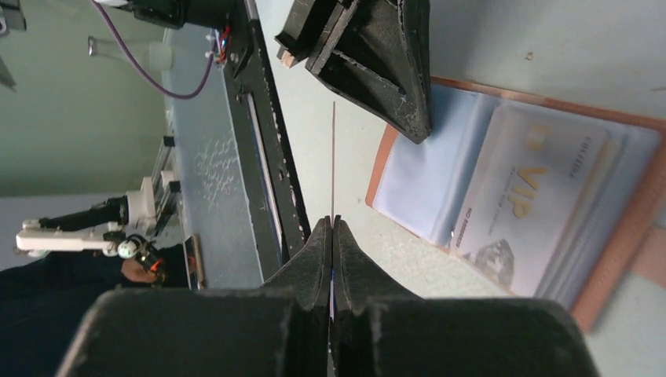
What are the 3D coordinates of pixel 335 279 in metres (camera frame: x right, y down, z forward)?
(0.000, 0.023, 0.085)

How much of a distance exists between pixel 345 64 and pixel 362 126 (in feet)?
0.27

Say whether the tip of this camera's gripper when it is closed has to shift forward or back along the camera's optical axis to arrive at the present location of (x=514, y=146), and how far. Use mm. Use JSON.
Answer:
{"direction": "forward", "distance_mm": 19}

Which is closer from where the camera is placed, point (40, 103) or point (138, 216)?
point (138, 216)

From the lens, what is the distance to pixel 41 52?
1133 millimetres

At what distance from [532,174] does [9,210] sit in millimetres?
2116

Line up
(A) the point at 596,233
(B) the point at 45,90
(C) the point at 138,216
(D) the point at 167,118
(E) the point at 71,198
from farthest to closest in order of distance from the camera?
(E) the point at 71,198
(B) the point at 45,90
(C) the point at 138,216
(D) the point at 167,118
(A) the point at 596,233

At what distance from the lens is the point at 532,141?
0.527 feet

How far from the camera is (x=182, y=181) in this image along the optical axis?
791 mm

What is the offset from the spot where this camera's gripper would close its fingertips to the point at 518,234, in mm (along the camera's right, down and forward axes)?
(92, 6, 16)

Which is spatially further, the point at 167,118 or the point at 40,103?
the point at 40,103

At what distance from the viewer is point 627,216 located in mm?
142

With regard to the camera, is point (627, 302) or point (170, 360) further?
point (627, 302)

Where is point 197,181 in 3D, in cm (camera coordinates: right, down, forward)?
(-28.0, -1.5, 68.3)

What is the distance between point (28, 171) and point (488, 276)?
6.521 feet

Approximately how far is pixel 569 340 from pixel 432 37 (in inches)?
8.91

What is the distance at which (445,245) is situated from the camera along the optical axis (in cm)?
21.6

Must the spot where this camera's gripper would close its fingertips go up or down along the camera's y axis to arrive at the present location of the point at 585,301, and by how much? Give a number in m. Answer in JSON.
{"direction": "down", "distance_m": 0.035}

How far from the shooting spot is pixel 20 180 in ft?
5.02

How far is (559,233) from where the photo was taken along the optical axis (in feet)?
0.49

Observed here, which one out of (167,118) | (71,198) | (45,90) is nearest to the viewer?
(167,118)

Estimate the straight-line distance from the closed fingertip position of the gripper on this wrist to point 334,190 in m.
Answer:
0.17

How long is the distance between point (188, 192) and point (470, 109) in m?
0.68

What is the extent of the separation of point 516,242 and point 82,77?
1567 millimetres

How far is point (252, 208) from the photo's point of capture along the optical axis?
45.9 cm

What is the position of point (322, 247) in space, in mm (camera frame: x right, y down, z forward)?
(-4, 19, 108)

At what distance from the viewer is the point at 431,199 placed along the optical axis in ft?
0.72
